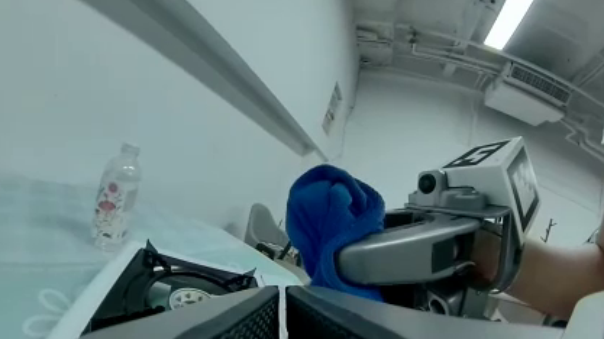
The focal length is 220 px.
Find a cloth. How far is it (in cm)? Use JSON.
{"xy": [332, 209], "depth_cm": 12.2}
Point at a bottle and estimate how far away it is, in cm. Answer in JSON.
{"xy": [120, 181], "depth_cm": 38.3}
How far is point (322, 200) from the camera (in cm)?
12.7
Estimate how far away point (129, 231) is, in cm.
51.8
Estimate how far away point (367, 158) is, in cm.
284.0
